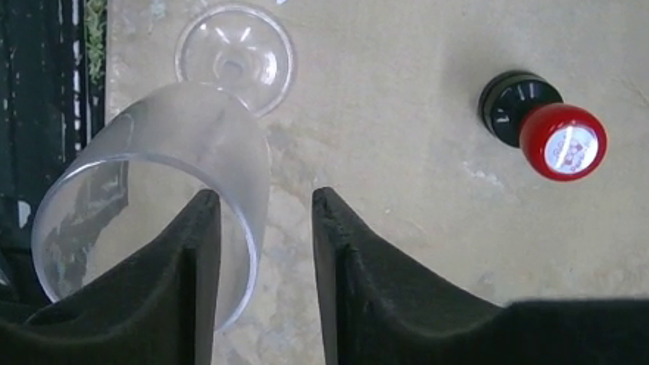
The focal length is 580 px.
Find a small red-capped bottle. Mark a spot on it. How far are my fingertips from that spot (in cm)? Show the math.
Where the fingertips would meet: pixel (263, 188), depth ≈ 15.0 cm
Small red-capped bottle: pixel (559, 137), depth ≈ 26.0 cm
Forward = object depth − fingertip depth = 26.0 − 15.0 = 11.0 cm
Right of the fingertips ≈ 13.4 cm
Down from the fingertips ≈ -1.1 cm
Straight-line distance = √(forward² + right² + down²) = √(11.0² + 13.4² + (-1.1)²) = 17.4 cm
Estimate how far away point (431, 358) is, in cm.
4.8
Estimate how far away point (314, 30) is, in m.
0.324
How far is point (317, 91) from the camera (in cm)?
33.6
